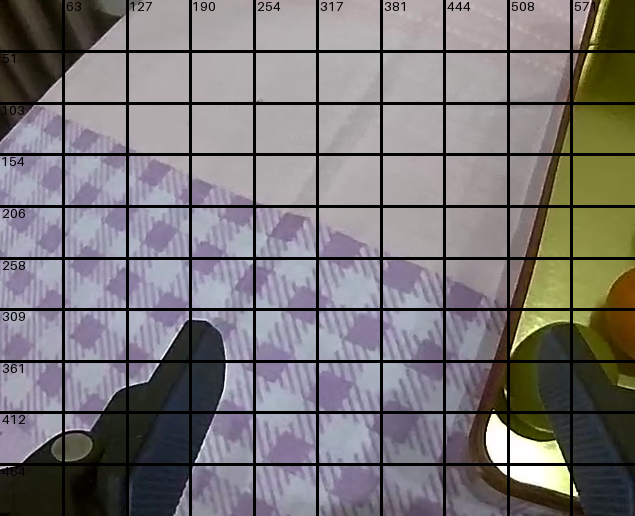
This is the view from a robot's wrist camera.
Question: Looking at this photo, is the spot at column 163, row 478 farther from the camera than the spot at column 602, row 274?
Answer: no

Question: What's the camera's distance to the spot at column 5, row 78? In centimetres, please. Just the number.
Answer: 93.4

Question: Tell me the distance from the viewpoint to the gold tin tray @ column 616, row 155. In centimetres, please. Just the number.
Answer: 23.2

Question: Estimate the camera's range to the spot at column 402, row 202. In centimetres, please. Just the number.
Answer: 23.7

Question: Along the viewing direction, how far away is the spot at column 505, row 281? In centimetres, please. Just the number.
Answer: 21.4

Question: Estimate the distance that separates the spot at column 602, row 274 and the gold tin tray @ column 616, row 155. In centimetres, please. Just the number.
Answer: 6.1

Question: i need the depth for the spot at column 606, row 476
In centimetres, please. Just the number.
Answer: 7.7

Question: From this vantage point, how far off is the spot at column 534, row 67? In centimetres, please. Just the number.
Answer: 26.5

